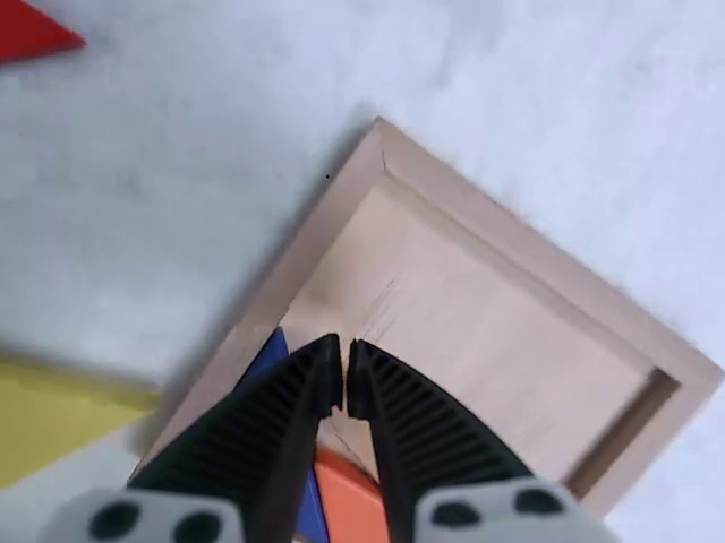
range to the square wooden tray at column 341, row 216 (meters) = 0.14
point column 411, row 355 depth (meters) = 0.15
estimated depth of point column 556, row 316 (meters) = 0.15
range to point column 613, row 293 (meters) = 0.15
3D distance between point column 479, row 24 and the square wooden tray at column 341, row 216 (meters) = 0.06
